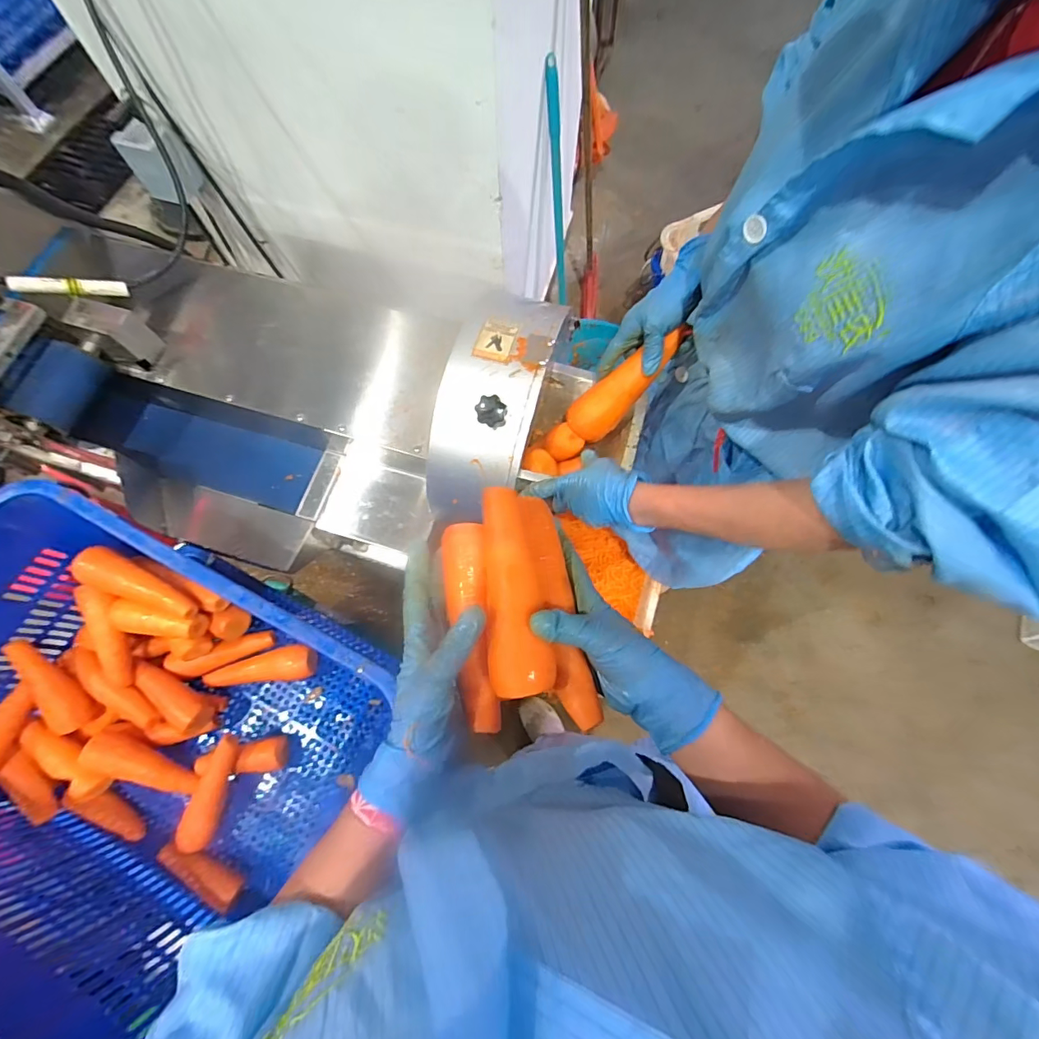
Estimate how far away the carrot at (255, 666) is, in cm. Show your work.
Opposite edges: (202, 677), (317, 659)
True span ≈ 18.0 cm
Apparent span = √((317 - 202)² + (677 - 659)²) = 116 px
Focal length ≈ 470 px
Depth = focal length · true span / apparent span = 470 · 18.0 / 116 = 72.9 cm
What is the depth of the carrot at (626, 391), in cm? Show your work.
Opposite edges: (573, 431), (686, 331)
True span ≈ 19.4 cm
Apparent span = √((686 - 573)² + (431 - 331)²) = 151 px
Depth = focal length · true span / apparent span = 470 · 19.4 / 151 = 60.4 cm
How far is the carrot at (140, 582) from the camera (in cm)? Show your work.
Opposite edges: (71, 561), (198, 609)
True span ≈ 18.7 cm
Apparent span = √((198 - 71)² + (609 - 561)²) = 136 px
Depth = focal length · true span / apparent span = 470 · 18.7 / 136 = 64.6 cm
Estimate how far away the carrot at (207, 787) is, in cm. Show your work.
Opposite edges: (234, 737), (185, 854)
True span ≈ 18.3 cm
Apparent span = √((234 - 185)² + (854 - 737)²) = 127 px
Depth = focal length · true span / apparent span = 470 · 18.3 / 127 = 67.7 cm
